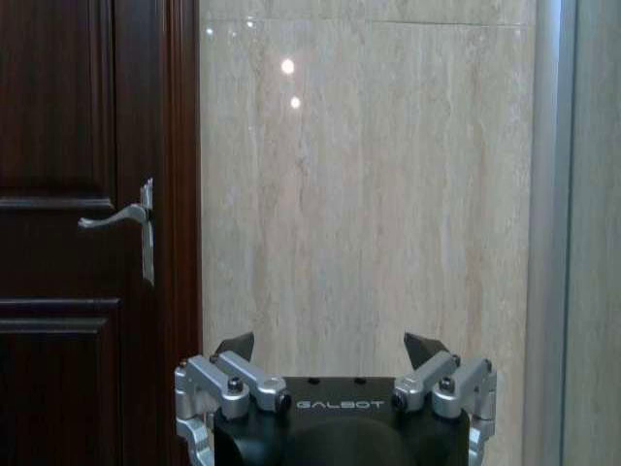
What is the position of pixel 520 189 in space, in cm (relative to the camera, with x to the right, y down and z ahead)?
(31.4, -5.3, 47.4)

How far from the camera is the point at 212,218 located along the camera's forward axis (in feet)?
1.520

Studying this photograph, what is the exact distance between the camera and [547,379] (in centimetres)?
44.3

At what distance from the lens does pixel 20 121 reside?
549 mm

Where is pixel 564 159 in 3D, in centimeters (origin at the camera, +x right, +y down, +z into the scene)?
(35.2, -8.1, 43.7)

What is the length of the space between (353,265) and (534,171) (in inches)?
11.52

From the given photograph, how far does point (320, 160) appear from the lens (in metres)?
0.465

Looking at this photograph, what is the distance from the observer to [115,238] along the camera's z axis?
55.6 cm

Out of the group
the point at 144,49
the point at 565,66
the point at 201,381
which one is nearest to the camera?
the point at 201,381

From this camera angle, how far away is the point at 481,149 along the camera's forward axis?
471 mm

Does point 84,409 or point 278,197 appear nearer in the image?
point 278,197

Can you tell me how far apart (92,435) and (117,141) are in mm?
408

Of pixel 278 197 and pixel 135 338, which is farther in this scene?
pixel 135 338

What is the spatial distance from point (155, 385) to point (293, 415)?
21.77 inches

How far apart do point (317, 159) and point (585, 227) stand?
390mm

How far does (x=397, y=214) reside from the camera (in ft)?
1.541

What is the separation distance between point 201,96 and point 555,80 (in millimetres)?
512

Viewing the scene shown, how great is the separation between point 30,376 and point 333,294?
0.571m

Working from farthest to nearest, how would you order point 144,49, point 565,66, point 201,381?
point 144,49
point 565,66
point 201,381

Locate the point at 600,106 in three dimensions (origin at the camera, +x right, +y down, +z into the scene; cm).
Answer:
(40.5, -13.8, 44.1)

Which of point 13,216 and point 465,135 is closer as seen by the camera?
point 465,135

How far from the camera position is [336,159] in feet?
1.526

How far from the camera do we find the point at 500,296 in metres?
0.477
